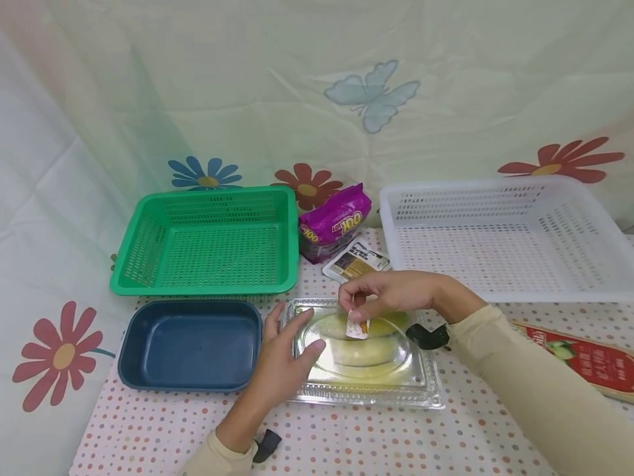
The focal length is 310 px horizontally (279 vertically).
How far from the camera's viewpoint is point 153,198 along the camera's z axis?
0.66 metres

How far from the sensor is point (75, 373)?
18.28 inches

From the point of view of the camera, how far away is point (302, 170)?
609 millimetres

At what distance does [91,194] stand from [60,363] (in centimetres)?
31.1

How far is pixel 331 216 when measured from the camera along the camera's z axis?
0.57m

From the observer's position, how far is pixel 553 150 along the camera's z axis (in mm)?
593

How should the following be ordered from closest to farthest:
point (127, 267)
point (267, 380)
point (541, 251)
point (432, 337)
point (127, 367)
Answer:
1. point (267, 380)
2. point (432, 337)
3. point (127, 367)
4. point (127, 267)
5. point (541, 251)

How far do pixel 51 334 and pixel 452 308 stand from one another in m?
0.57

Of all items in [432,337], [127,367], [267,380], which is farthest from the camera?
[127,367]

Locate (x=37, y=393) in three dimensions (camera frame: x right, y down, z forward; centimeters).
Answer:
(-40.5, 25.3, 39.4)

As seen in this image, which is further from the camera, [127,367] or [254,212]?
[254,212]

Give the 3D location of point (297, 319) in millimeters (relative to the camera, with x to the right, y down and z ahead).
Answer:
(-31, 139, 484)

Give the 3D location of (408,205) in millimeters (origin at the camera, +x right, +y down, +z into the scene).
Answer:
(182, -74, 682)

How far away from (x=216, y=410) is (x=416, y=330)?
0.35m

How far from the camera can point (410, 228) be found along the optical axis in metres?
0.70

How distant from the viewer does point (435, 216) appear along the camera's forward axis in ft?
2.30

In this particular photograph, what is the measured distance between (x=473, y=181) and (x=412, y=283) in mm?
342

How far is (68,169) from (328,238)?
0.45 metres

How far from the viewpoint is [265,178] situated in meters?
0.64

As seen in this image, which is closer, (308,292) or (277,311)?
(277,311)

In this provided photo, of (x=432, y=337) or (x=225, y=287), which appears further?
(x=225, y=287)

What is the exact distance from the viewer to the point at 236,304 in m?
0.63

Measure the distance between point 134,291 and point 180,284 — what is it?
9.4 cm
